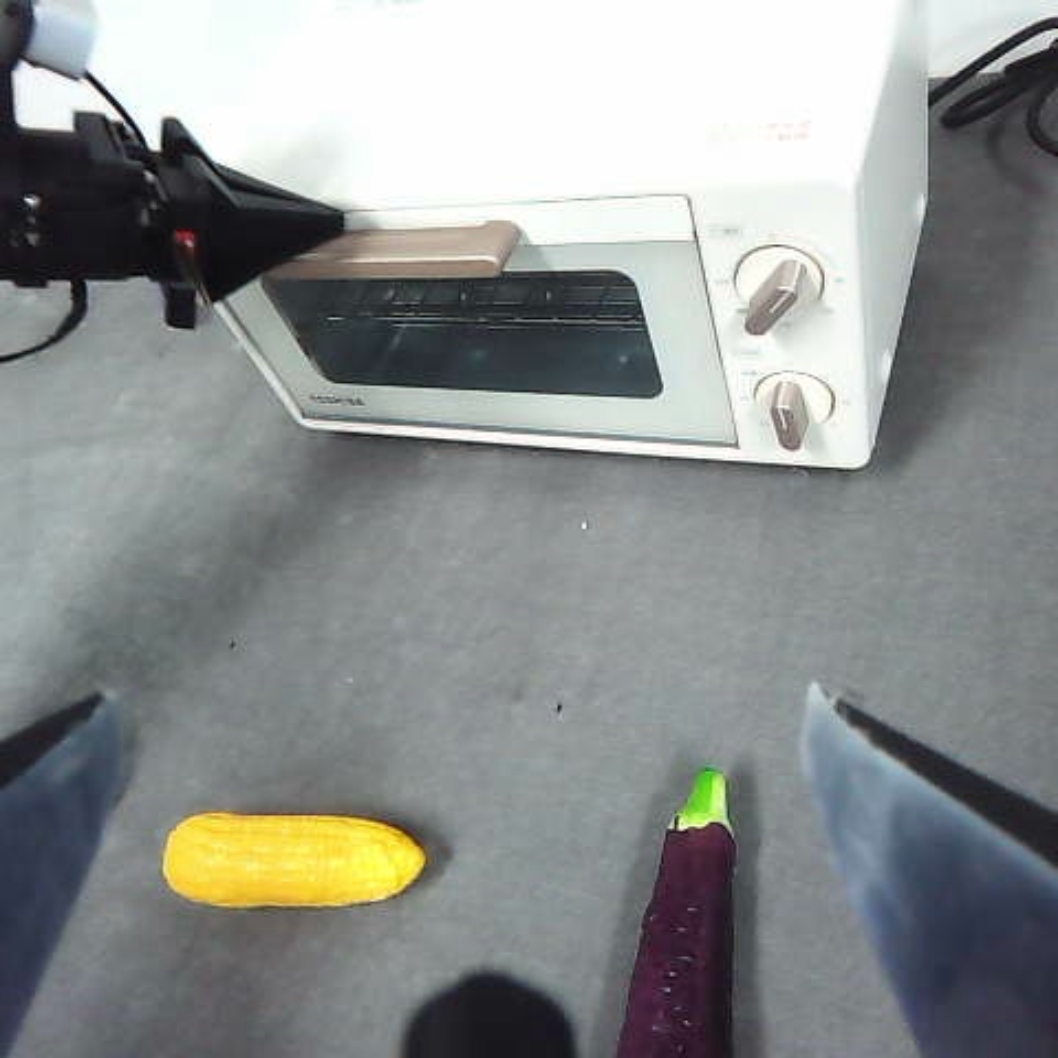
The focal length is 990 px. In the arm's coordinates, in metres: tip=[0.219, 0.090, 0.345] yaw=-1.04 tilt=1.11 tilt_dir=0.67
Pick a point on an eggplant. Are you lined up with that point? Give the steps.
Eggplant: at (684, 955)
Where the gripper would land if lowered straight down: below the picture
Offset right in the picture ≈ 0.002 m
Offset up in the picture ≈ 0.063 m
Picture right, in the arm's axes = (cos(yaw), sin(yaw)) = (cos(-1.04), sin(-1.04)) = (0.506, -0.862)
Picture up, in the arm's axes = (-sin(yaw), cos(yaw)) = (0.862, 0.506)
Move = offset right × picture right + offset up × picture up = 0.002 × (0.506, -0.862) + 0.063 × (0.862, 0.506) = (0.055, 0.030) m
New position = tip + move = (0.219, 0.090) + (0.055, 0.030) = (0.274, 0.120) m
Length of the move = √(0.055² + 0.030²) = 0.063 m
Lined up (within 0.02 m)? 0.063 ≥ 0.02, so no
